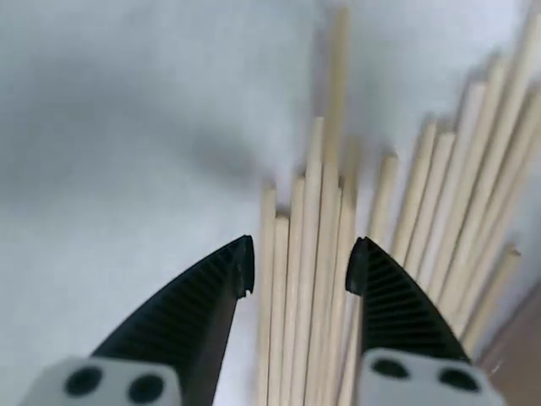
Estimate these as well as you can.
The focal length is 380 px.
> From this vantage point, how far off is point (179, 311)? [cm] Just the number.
9.7
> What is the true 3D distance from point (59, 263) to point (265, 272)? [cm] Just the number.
8.1
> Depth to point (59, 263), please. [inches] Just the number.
5.9
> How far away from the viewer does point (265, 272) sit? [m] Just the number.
0.159
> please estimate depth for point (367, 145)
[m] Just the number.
0.146
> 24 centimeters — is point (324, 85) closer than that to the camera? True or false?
True
